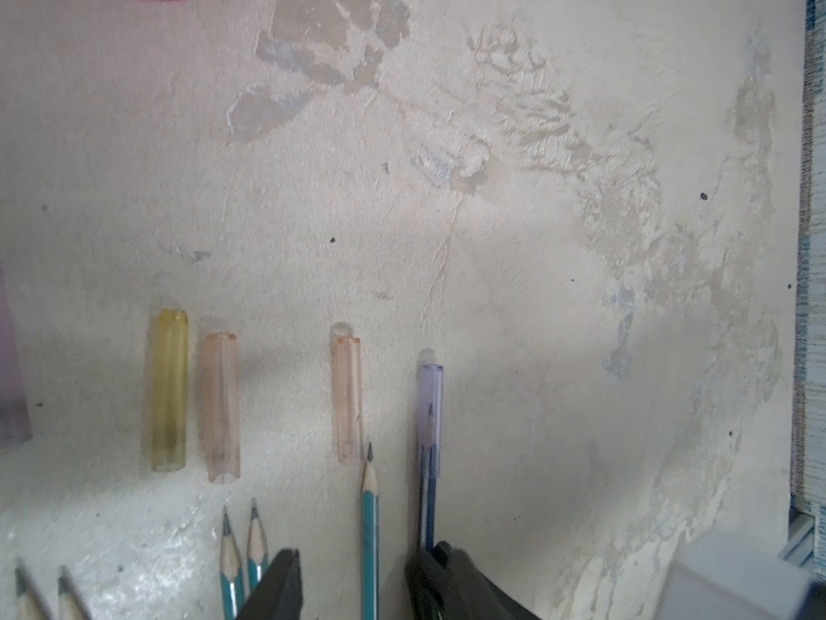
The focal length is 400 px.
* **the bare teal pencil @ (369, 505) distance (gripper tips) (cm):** 7
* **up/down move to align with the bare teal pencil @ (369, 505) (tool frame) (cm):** down: 4
